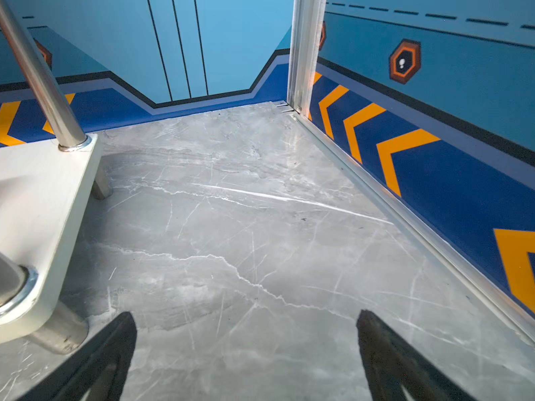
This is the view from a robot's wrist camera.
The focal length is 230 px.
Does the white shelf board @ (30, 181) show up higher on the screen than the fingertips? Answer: yes
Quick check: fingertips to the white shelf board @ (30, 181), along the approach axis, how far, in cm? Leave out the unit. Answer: 11.7
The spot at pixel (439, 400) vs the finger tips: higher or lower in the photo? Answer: lower
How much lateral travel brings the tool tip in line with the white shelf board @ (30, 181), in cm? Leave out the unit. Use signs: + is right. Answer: -18.2
